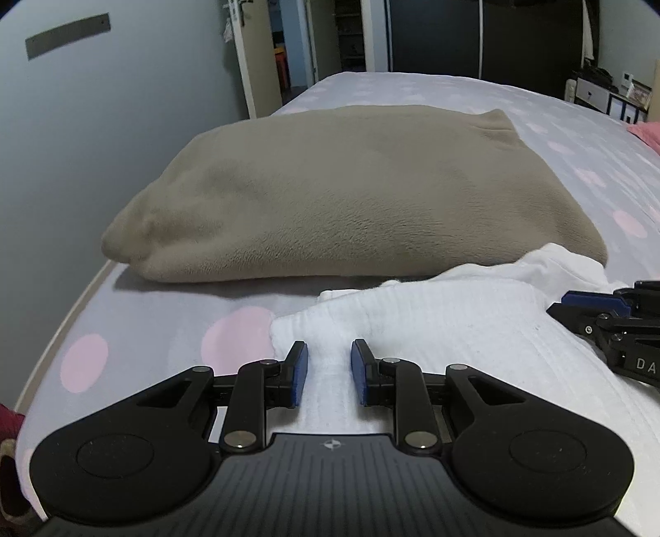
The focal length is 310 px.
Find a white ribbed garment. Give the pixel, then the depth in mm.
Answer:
(446, 330), 146 mm

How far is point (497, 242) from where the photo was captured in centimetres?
22.8

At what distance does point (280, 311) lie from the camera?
266mm

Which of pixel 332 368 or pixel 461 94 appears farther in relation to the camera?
pixel 461 94

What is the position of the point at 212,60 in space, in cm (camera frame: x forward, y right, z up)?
(131.9, -68.6, 121.4)

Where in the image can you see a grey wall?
(83, 123)

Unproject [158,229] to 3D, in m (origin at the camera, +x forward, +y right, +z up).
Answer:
(0.294, -0.192, 0.053)

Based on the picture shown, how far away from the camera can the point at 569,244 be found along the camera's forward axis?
22.6 cm

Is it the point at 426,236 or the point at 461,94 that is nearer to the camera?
the point at 426,236

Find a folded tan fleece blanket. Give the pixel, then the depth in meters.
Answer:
(354, 193), 0.263 meters

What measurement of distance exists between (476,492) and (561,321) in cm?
15.8

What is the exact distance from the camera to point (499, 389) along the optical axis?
7.8 cm

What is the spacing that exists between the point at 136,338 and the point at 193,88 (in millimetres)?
1551

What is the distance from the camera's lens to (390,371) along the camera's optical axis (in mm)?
102

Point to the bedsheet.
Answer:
[597, 165]

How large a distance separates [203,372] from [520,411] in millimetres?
93

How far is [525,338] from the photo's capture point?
5.55 inches

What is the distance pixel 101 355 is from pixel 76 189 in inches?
38.29

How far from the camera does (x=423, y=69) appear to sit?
5.991 ft

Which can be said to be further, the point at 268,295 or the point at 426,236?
the point at 268,295

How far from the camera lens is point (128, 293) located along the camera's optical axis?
303mm
